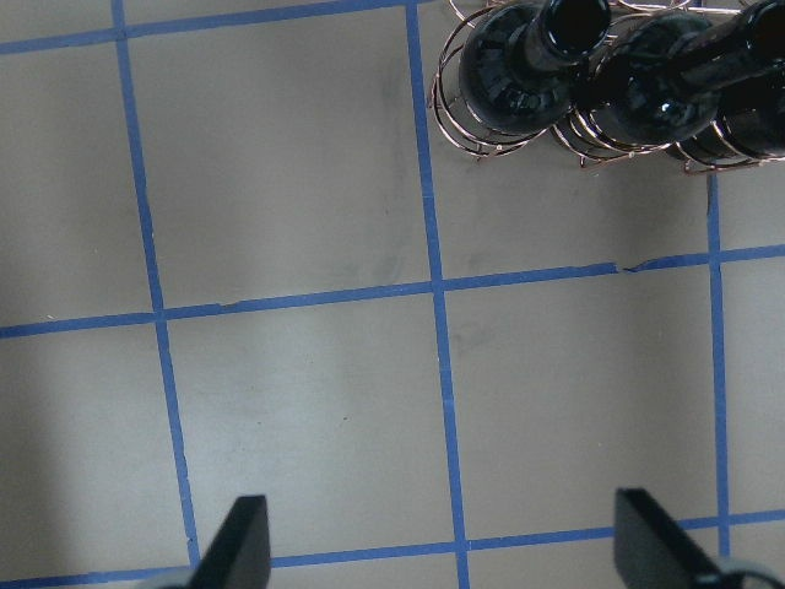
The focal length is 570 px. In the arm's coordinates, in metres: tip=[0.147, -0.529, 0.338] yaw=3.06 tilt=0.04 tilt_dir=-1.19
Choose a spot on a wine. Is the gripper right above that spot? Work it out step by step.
Wine: pixel (521, 58)
Where the gripper would land: (418, 341)
Gap right in the image ≈ 0.051 m
Gap up in the image ≈ 0.169 m
Image right, in the arm's axes = (cos(yaw), sin(yaw)) = (cos(3.06), sin(3.06)) = (-0.997, 0.082)
Image up, in the arm's axes = (-sin(yaw), cos(yaw)) = (-0.082, -0.997)
Move = gap right · image right + gap up · image up = 0.051 · (-0.997, 0.082) + 0.169 · (-0.082, -0.997) = (-0.065, -0.164) m
New position = tip + move = (0.147, -0.529) + (-0.065, -0.164) = (0.082, -0.693) m
Length of the move = √((-0.065)² + (-0.164)²) = 0.176 m
Lined up (within 0.02 m)? 0.176 ≥ 0.02, so no
